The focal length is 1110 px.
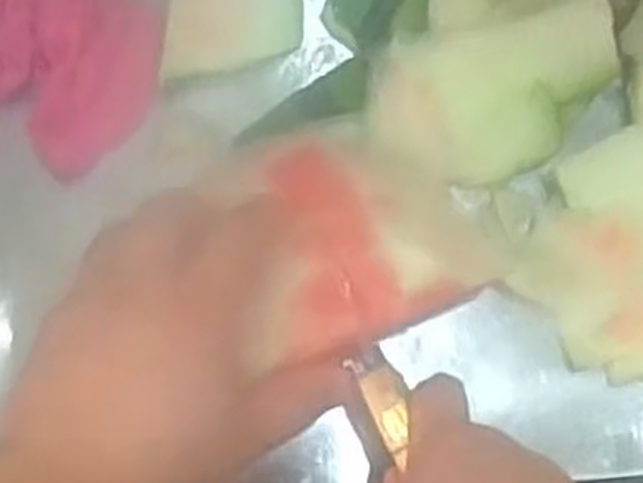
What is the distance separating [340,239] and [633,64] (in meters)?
0.24

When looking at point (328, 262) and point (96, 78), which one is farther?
point (96, 78)

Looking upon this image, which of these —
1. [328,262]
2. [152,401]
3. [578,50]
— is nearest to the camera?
[152,401]

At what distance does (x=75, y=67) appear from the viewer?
61.3 centimetres

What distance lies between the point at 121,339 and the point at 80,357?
19mm

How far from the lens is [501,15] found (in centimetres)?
61.7

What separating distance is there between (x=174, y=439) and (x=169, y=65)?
0.28 metres

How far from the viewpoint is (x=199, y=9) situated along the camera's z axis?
0.63 meters

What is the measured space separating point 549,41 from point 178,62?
20.3cm

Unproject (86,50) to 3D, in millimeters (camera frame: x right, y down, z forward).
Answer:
(-132, -107, 614)

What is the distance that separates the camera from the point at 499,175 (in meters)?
0.62

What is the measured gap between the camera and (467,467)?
1.585 ft

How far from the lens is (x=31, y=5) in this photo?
60.8 cm

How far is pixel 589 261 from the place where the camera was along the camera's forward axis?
61.5 centimetres

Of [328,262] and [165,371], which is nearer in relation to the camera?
[165,371]

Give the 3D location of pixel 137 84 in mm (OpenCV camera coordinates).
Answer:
(-104, -89, 621)

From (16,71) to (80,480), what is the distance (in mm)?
303

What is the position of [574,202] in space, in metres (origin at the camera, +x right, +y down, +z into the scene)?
(0.137, -0.021, 0.617)

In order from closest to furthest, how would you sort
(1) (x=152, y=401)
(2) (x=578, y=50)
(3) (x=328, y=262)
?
(1) (x=152, y=401) → (3) (x=328, y=262) → (2) (x=578, y=50)

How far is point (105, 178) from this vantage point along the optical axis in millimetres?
618

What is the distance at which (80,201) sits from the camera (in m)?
0.62

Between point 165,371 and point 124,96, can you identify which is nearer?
point 165,371
